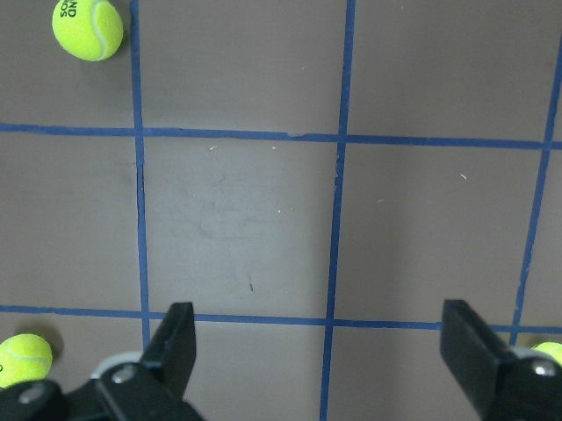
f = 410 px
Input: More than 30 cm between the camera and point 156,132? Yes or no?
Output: Yes
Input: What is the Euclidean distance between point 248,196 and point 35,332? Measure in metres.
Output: 0.348 m
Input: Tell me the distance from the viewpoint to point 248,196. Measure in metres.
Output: 0.506 m
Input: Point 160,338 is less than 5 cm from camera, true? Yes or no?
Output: No
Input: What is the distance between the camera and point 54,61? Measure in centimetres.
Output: 47.6 cm
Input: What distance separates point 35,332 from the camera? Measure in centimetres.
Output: 55.3 cm
